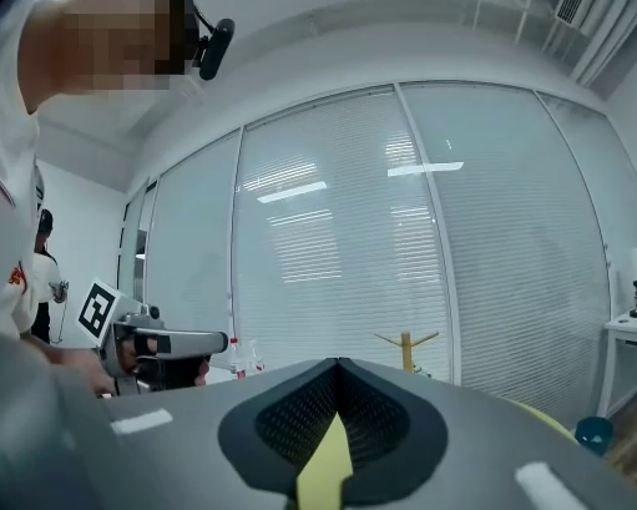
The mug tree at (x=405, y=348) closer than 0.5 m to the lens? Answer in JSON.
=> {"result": true}
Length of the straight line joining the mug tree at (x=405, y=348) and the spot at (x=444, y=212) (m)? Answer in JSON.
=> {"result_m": 0.659}
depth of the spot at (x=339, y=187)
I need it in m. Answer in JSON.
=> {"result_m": 0.918}
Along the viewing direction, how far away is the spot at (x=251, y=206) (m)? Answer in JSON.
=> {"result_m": 1.082}
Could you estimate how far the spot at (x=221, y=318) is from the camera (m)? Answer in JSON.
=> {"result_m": 1.021}
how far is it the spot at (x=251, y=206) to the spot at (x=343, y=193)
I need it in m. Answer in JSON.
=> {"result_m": 0.544}
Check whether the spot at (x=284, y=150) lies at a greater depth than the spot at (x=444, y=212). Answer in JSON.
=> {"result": true}
